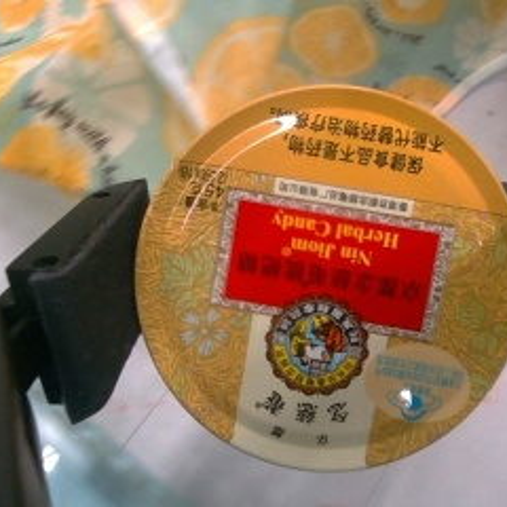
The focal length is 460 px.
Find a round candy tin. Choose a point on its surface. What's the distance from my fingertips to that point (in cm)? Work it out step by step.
Where the fingertips would meet: pixel (309, 233), depth ≈ 10.8 cm
Round candy tin: pixel (330, 269), depth ≈ 7.6 cm
Ahead = object depth − fingertip depth = 7.6 − 10.8 = -3.2 cm
Right of the fingertips ≈ 0.2 cm
Down from the fingertips ≈ 0.7 cm
Straight-line distance = √(ahead² + right² + down²) = √((-3.2)² + 0.2² + 0.7²) = 3.3 cm
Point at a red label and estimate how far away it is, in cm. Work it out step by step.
Position in the image: (307, 252)
Opposite edges: (233, 249), (431, 282)
Span in pixels = √((431 − 233)² + (282 − 249)²) = 201 px
True span ≈ 3.3 cm
Distance from the camera = focal length × true span / span in pixels = 460 × 3.3 / 201 = 7.6 cm
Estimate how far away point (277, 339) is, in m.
0.077
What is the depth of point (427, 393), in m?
0.078
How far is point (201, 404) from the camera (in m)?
0.079
